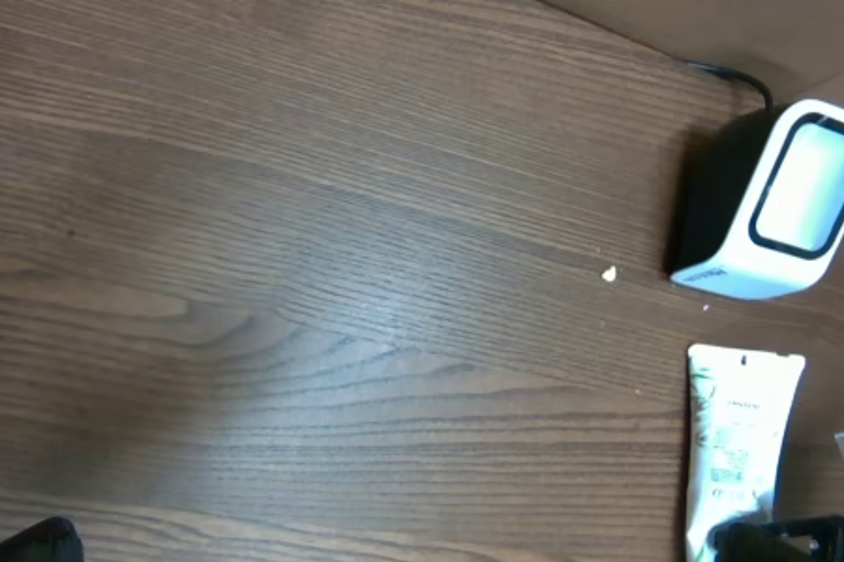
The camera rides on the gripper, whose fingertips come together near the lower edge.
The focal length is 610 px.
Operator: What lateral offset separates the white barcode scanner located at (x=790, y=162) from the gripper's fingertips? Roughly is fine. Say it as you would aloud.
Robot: ten inches right
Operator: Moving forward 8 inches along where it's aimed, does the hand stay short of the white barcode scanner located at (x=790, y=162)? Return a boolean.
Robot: true
